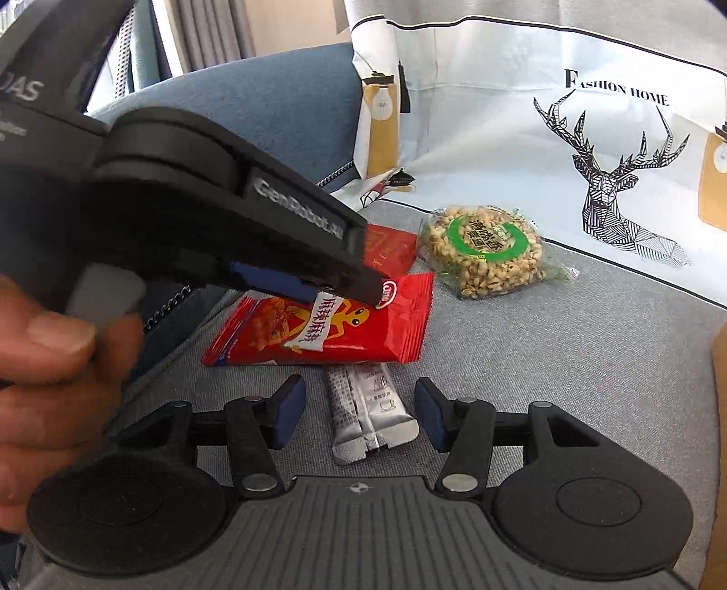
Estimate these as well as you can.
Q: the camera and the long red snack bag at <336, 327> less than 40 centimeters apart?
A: Yep
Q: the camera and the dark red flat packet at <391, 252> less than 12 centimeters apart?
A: Nope
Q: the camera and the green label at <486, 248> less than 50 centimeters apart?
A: Yep
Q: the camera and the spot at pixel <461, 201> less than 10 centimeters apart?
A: Nope
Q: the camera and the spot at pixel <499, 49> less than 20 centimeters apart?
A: Nope
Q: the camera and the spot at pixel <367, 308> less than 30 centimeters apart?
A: Yep
